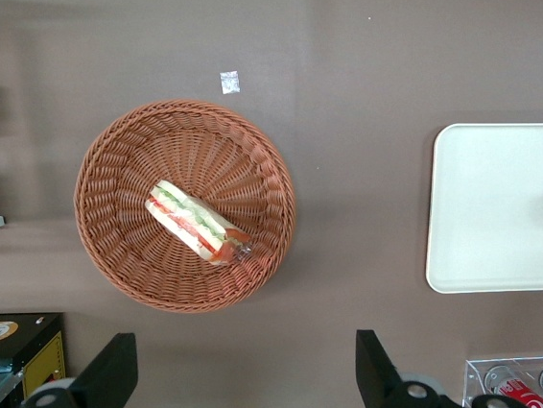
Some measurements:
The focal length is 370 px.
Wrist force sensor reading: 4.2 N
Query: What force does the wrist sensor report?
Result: 4.2 N
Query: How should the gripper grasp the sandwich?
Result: Gently, to avoid crushing it.
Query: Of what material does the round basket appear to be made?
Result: It appears to be made of woven wicker.
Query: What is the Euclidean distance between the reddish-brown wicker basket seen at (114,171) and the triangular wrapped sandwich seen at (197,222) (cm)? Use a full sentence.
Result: In the real scene, the reddish-brown wicker basket seen at (114,171) and the triangular wrapped sandwich seen at (197,222) are separated by 15.8 cm, point to point.
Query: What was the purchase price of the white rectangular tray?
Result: The photo cannot show that.
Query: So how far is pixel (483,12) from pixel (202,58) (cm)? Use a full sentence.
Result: In the real scene, pixel (483,12) and pixel (202,58) are separated by 40.6 cm, point to point.
